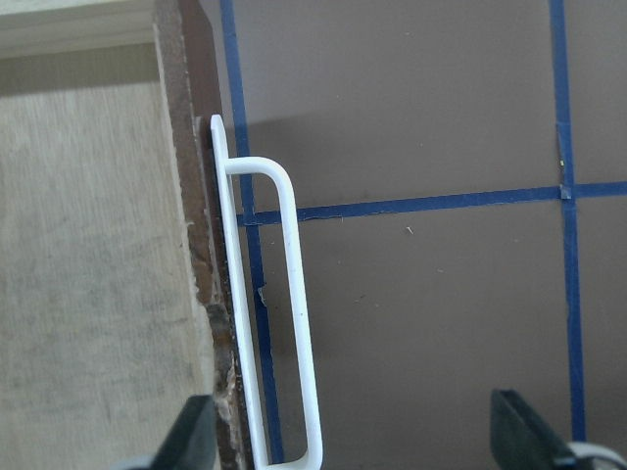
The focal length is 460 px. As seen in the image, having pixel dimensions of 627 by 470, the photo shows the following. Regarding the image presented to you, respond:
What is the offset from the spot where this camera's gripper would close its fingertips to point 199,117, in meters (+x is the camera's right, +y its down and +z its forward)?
(-0.059, -0.106, 0.025)

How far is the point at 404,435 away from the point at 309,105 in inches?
10.57

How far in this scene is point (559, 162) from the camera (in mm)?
331

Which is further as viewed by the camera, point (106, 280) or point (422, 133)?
point (422, 133)

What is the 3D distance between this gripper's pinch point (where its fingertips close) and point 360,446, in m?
0.234

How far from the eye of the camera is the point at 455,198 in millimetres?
340

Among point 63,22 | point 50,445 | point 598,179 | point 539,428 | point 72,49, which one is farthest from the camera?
point 598,179

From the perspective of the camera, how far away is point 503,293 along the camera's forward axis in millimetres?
343

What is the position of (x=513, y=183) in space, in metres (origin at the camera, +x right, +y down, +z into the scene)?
(0.147, -0.039, 0.335)

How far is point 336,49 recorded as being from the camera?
0.339 metres

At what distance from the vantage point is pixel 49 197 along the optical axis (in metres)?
0.245

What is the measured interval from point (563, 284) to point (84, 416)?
13.10 inches

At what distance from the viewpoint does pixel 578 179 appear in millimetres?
331

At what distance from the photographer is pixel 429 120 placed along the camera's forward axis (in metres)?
0.337

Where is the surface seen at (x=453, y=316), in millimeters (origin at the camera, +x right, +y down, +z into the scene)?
(106, 61, 348)

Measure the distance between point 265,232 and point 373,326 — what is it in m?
0.112

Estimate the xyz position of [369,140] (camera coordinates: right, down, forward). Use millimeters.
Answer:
(41, -73, 343)

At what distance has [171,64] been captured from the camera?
0.582ft

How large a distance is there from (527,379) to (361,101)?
0.809 feet

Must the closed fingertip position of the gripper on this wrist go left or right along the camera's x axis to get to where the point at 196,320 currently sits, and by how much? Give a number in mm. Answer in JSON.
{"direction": "left", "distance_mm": 69}

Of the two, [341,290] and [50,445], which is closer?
[50,445]

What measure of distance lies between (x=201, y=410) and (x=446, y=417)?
27.6 centimetres

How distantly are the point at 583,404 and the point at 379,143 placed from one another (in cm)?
25.2

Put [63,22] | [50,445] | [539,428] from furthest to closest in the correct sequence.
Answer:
1. [50,445]
2. [63,22]
3. [539,428]

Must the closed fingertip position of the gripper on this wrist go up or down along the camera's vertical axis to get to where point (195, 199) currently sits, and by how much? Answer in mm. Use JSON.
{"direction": "up", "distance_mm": 73}

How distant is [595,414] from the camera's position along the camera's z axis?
34.4cm

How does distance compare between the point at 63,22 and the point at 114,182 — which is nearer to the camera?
the point at 63,22
